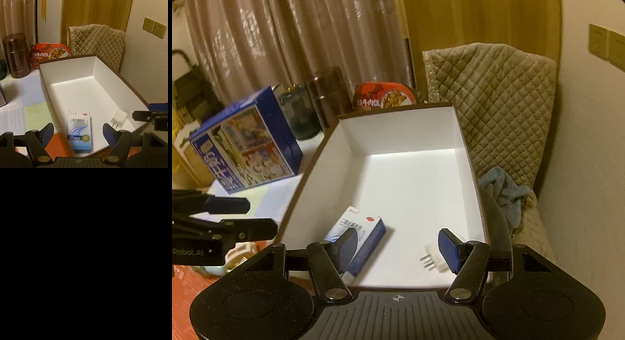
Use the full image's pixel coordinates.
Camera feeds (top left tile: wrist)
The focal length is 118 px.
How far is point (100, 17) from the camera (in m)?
0.584
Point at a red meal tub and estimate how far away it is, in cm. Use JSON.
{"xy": [50, 54], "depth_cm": 51.1}
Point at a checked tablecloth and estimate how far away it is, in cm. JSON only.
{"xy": [8, 116], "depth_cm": 35.3}
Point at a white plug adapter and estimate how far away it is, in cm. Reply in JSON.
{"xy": [118, 119], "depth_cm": 36.2}
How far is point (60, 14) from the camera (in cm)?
50.9
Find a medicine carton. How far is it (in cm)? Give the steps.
Location: (80, 133)
Edges: (67, 132), (91, 131)
Span in the image = sqrt((91 - 67)**2 + (132 - 131)**2) = 24 px
True span ~ 6.5 cm
Depth = focal length * true span / span in the image = 118 * 6.5 / 24 = 32.0 cm
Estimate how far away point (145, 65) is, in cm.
70.4
